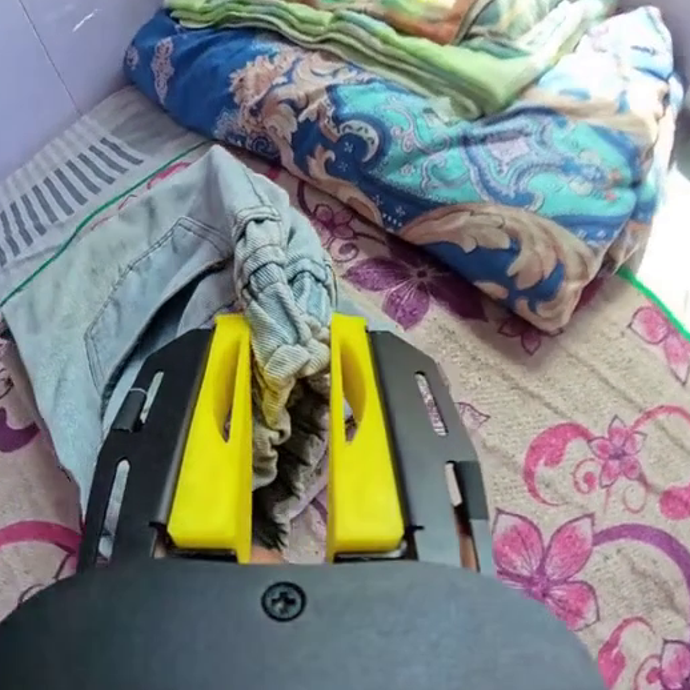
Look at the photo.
What's the camera's distance to pixel (528, 329)?
[A] 13 cm
[B] 24 cm
[C] 7 cm
[D] 46 cm

D

Looking at this photo, what's the depth of pixel (348, 69)?
[A] 25 cm
[B] 49 cm

B

Checking: how far is pixel (461, 49) from my camera right now?
[A] 28 cm
[B] 45 cm
[C] 17 cm
[D] 10 cm

B

